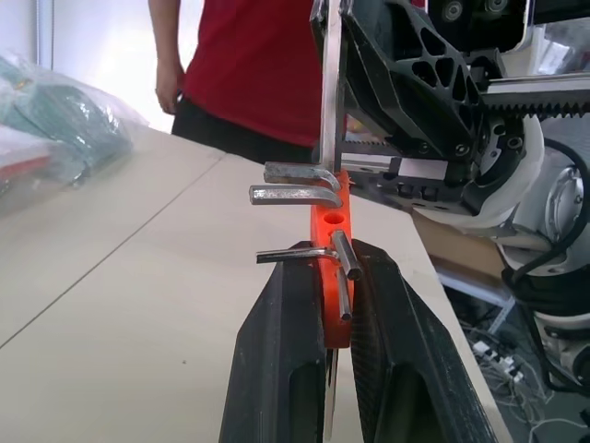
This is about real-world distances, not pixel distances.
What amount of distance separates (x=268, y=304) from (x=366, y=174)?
0.087 metres

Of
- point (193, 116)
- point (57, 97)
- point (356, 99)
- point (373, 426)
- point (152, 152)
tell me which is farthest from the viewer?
point (193, 116)

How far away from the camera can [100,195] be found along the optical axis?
1.382 ft

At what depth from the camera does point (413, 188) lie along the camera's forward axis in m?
0.131

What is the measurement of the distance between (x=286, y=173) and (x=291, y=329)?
3.7 cm

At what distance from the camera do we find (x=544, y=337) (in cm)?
25.8

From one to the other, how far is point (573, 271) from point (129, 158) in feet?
1.760

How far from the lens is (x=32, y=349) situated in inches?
9.28

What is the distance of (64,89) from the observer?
1.496ft

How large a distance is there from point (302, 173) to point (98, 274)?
28.8cm

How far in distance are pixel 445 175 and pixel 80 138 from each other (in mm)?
458

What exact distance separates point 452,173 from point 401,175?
0.017 meters

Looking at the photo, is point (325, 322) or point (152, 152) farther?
point (152, 152)

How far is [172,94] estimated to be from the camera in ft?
2.484

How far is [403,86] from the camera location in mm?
89

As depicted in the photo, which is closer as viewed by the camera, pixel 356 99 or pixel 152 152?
pixel 356 99

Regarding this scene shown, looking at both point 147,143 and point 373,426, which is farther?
point 147,143

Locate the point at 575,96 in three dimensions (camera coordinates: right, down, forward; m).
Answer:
(0.085, -0.039, 0.108)

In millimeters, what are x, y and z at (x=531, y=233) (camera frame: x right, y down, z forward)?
(145, 5, 220)

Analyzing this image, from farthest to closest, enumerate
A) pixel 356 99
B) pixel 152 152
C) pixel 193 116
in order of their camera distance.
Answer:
pixel 193 116, pixel 152 152, pixel 356 99

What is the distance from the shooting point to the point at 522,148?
0.129 m

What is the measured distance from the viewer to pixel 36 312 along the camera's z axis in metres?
0.260

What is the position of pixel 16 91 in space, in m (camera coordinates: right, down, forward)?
(-0.337, -0.161, 0.436)
